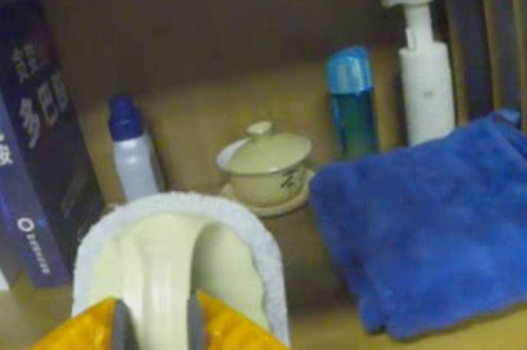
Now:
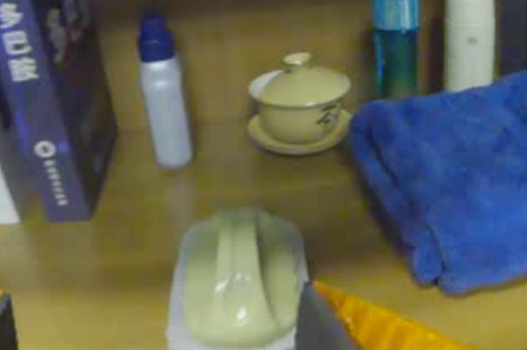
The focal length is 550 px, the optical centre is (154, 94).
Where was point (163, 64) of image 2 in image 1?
[133, 142]
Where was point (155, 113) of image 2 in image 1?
[128, 186]
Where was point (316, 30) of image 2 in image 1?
[281, 96]
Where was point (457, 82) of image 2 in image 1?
[417, 135]
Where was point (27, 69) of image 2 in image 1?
[4, 155]
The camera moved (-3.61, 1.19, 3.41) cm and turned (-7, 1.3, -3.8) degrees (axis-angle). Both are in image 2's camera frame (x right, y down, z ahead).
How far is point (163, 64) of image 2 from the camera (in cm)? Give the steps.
In image 1: (133, 142)
Lens distortion: too large to triangulate
Depth by eye ≈ 41.6 cm
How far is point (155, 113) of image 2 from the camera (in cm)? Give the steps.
In image 1: (128, 186)
Lens distortion: too large to triangulate
Depth by eye ≈ 43.0 cm
